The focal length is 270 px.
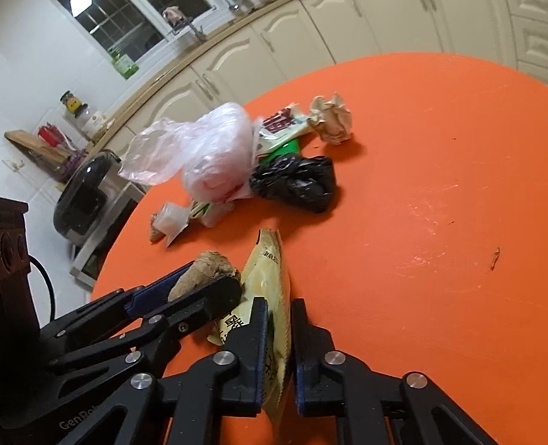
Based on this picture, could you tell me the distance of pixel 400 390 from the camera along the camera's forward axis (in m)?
0.06

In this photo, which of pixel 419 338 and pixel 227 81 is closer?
pixel 419 338

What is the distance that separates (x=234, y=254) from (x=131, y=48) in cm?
206.2

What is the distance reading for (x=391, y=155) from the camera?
0.16 m

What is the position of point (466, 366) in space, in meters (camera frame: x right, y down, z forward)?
(0.078, 0.056, 0.074)

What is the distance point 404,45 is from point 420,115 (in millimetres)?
1420

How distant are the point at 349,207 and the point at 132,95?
6.124 feet

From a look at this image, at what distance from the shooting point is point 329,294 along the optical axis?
0.13m

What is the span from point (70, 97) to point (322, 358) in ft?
6.10

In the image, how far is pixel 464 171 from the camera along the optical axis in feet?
0.41

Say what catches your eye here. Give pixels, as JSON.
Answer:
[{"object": "gold packet", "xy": [272, 290]}]

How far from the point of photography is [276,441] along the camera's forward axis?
3.70 inches

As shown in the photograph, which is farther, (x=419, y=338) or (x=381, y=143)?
(x=381, y=143)

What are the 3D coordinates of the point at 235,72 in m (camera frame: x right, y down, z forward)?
(-0.209, -0.831, 1.285)

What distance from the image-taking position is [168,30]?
4.788 ft

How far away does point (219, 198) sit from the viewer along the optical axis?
0.673 ft

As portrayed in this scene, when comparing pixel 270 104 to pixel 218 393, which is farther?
pixel 270 104

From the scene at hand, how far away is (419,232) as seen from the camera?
0.403 ft
